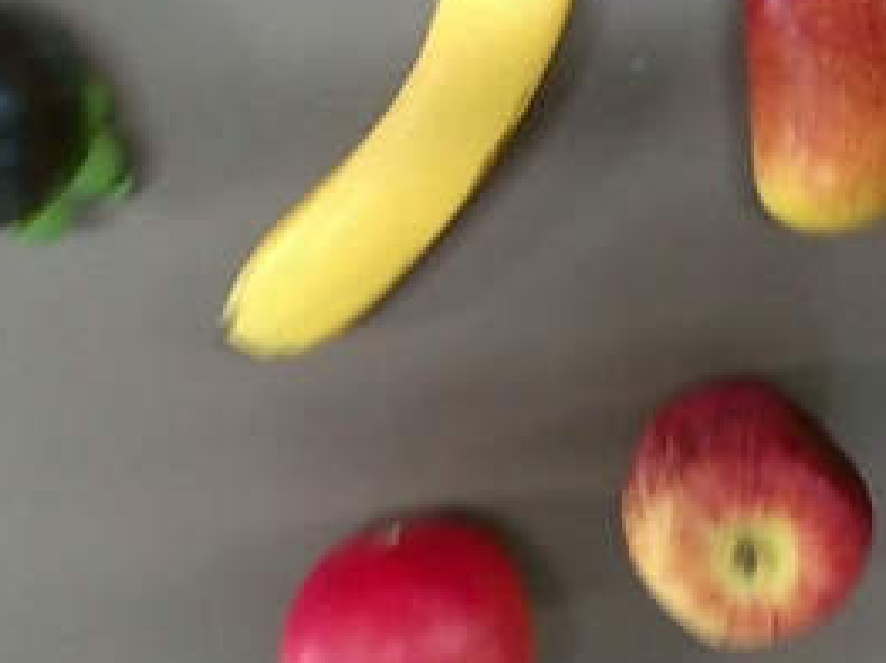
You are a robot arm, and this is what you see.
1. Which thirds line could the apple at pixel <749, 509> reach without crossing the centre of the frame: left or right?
Right
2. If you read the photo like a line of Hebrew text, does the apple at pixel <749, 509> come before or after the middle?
Before
